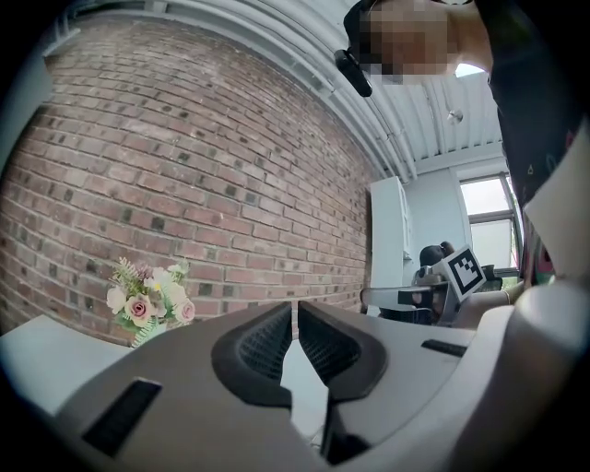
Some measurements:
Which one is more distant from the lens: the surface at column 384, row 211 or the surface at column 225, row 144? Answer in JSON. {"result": "surface at column 384, row 211"}
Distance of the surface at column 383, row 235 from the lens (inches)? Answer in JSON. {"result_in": 42.4}
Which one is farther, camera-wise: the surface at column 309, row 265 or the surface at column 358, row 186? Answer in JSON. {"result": "surface at column 358, row 186"}
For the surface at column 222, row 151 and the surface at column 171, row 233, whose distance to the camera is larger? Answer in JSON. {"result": "surface at column 222, row 151"}
